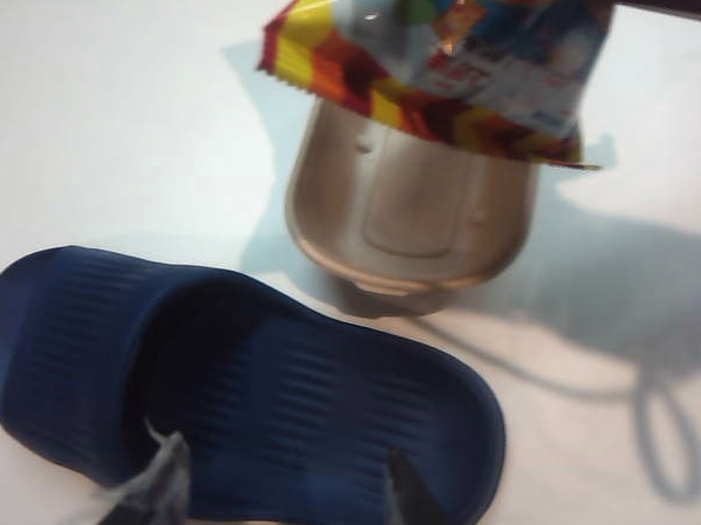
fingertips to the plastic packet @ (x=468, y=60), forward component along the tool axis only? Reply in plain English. In the gripper's forward direction, the gap from the tips to the plastic packet @ (x=468, y=60) measures 0.091 m.
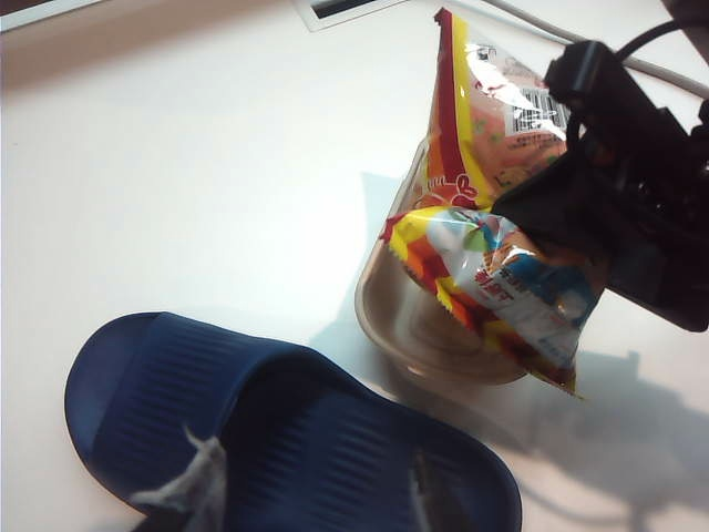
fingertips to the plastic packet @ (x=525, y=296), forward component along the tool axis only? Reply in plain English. In the gripper's forward direction, the gap from the tips to the plastic packet @ (x=525, y=296) measures 0.106 m.
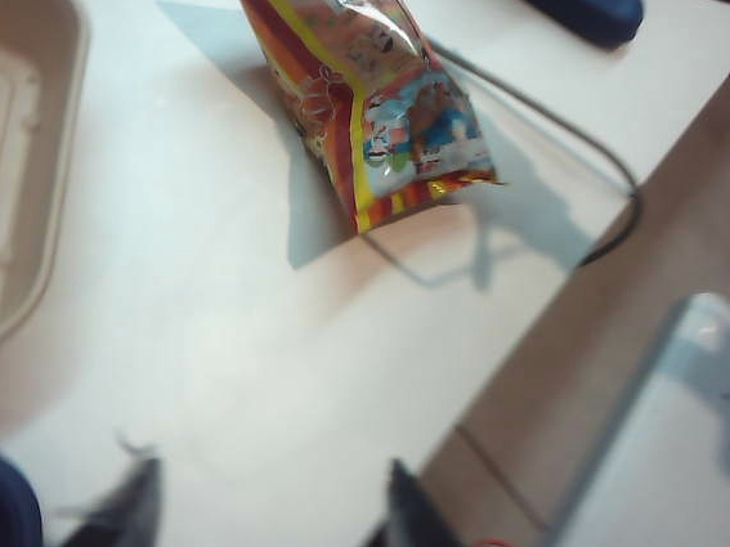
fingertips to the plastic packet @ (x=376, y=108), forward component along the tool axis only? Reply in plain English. In the gripper's forward direction, the gap from the tips to the plastic packet @ (x=376, y=108) measures 0.237 m.
